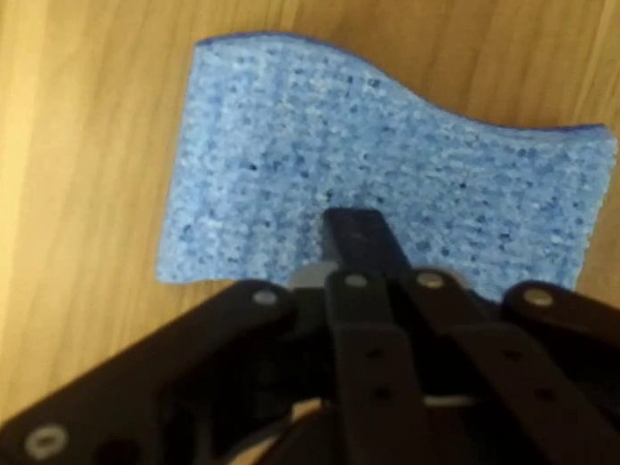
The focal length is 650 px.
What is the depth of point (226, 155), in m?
0.176
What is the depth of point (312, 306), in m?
0.128
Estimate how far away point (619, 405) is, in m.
0.107
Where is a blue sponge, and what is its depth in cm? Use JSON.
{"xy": [308, 136], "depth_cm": 17.6}
